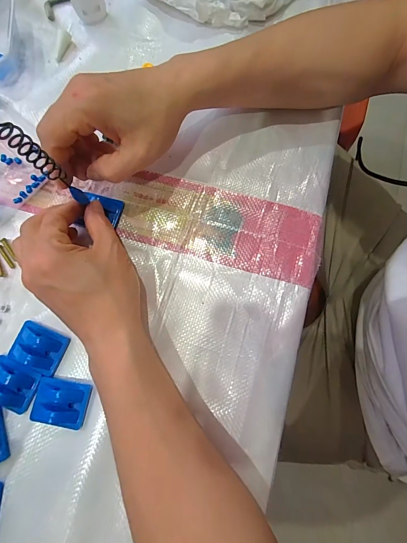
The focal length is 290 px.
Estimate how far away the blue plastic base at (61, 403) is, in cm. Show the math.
Edges: (34, 396), (88, 408)
True span ≈ 4.6 cm
Apparent span = √((88 - 34)² + (408 - 396)²) = 55 px
Depth = focal length × true span / apparent span = 290 × 4.6 / 55 = 24.3 cm
